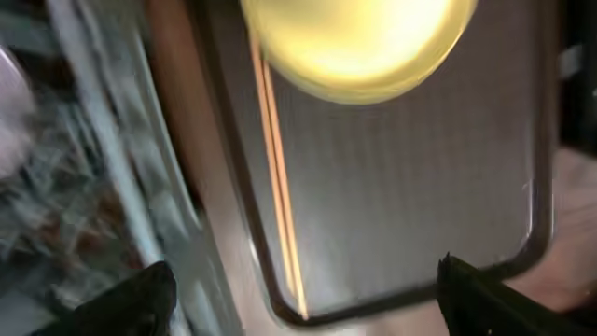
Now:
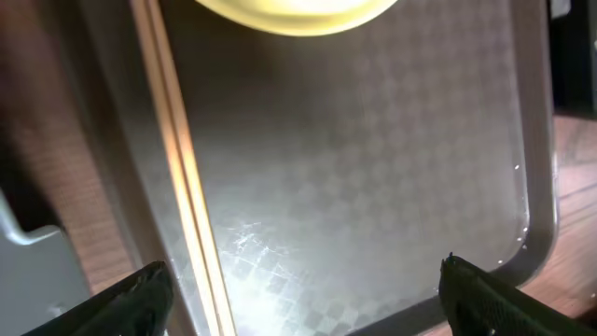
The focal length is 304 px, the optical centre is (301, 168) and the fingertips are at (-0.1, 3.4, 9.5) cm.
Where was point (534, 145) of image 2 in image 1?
[542, 168]
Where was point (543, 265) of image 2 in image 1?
[537, 262]
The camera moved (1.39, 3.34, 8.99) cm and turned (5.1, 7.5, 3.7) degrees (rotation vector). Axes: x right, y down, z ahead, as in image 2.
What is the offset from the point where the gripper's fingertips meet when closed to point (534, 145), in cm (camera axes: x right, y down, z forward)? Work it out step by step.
Same point in image 1: (542, 168)
Lens distortion: small
With the camera's turn undone = (542, 168) rotated by (-5.1, -7.5, -3.7) degrees = (484, 181)
Disparity in x = 484 - 534 = -50 px
Pixels from centre = 484 - 301 = 183 px
Depth = (focal length * move right - pixels from centre * move ahead) / disparity = (304 * 1.39 - 183 * 8.99) / (-50) = (422.56 - 1645.17) / (-50) = -1222.61 / (-50) = 24.5 cm
Right of the camera ≈ 19.1 cm
Down from the camera ≈ -1.9 cm
From the fingertips = (right, down, depth) - fingertips = (19.1, -1.9, 24.5) - (-0.1, 3.4, 9.5) = (19.2, -5.3, 15.0) cm
Is that point where the fingertips would close? no
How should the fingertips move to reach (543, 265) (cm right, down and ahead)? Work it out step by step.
Same point in image 1: (537, 262)
Lens distortion: small
With the camera's turn undone = (537, 262) rotated by (-5.1, -7.5, -3.7) degrees = (490, 269)
Disparity in x = 490 - 543 = -53 px
Pixels from centre = 490 - 301 = 189 px
Depth = (focal length * move right - pixels from centre * move ahead) / disparity = (304 * 1.39 - 189 * 8.99) / (-53) = (422.56 - 1699.11) / (-53) = -1276.55 / (-53) = 24.1 cm
Right of the camera ≈ 19.5 cm
Down from the camera ≈ 7.8 cm
From the fingertips = (right, down, depth) - fingertips = (19.5, 7.8, 24.1) - (-0.1, 3.4, 9.5) = (19.6, 4.4, 14.6) cm
Is that point where the fingertips would close? no
